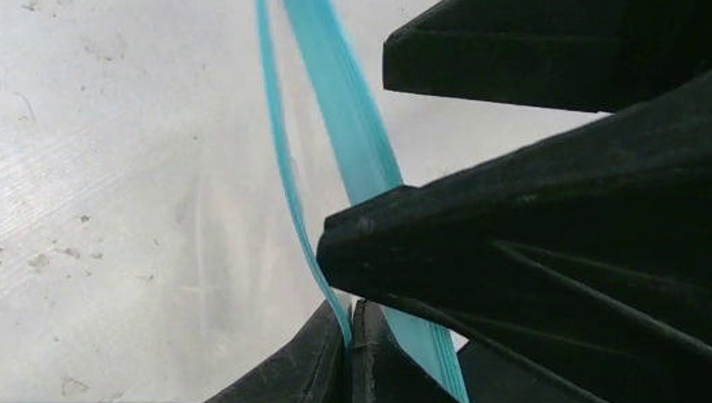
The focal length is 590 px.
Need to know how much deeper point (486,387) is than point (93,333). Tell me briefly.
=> In this image, point (486,387) is behind point (93,333) by roughly 11.1 centimetres.
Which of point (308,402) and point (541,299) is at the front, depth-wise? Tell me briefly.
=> Of point (308,402) and point (541,299), nearest the camera position is point (308,402).
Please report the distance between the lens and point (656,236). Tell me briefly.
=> From the viewpoint of this photo, point (656,236) is 8.4 centimetres away.
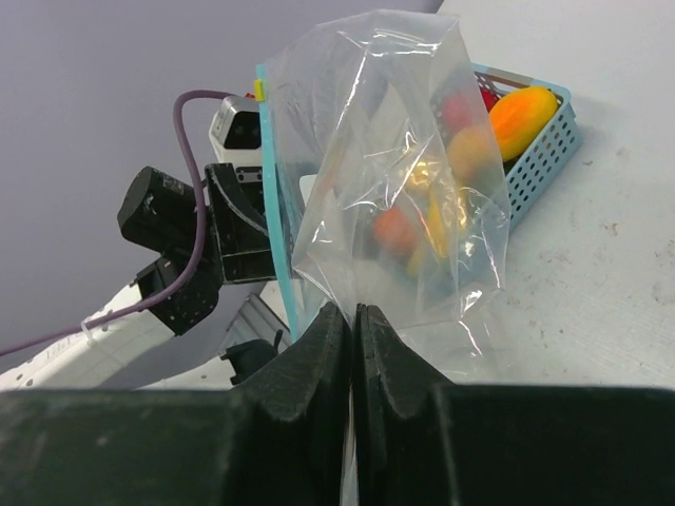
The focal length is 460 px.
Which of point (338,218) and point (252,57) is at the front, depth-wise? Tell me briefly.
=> Of point (338,218) and point (252,57), nearest the camera position is point (338,218).
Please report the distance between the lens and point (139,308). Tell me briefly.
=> From the viewpoint of this photo, point (139,308) is 46.3 centimetres away.
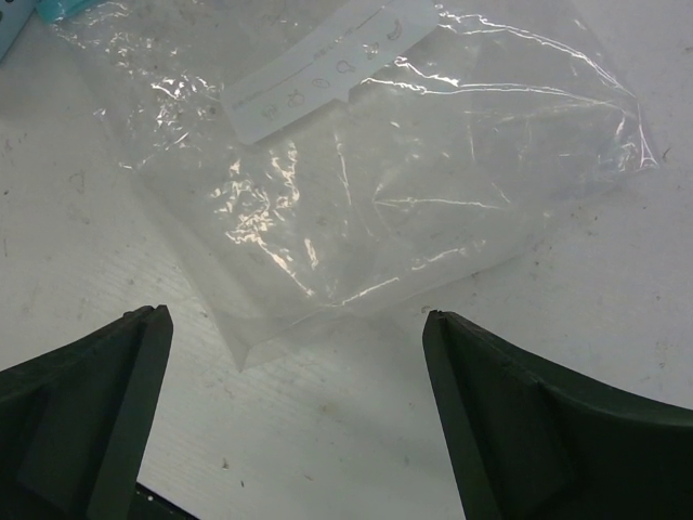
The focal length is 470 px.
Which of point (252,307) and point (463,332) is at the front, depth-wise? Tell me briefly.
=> Of point (252,307) and point (463,332), nearest the camera position is point (463,332).
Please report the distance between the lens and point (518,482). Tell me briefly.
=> From the viewpoint of this photo, point (518,482) is 8.9 centimetres away.
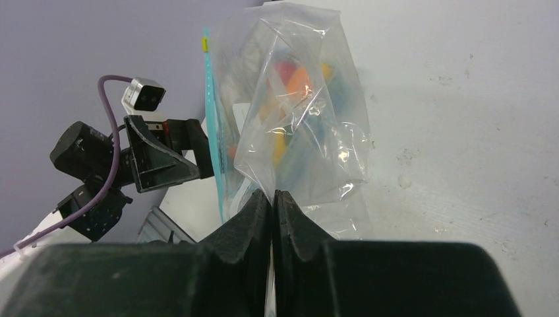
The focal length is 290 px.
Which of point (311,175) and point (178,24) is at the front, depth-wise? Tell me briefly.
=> Of point (311,175) and point (178,24), nearest the camera position is point (311,175).
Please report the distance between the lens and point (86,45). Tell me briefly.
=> From the viewpoint of this photo, point (86,45) is 62.5 centimetres away.
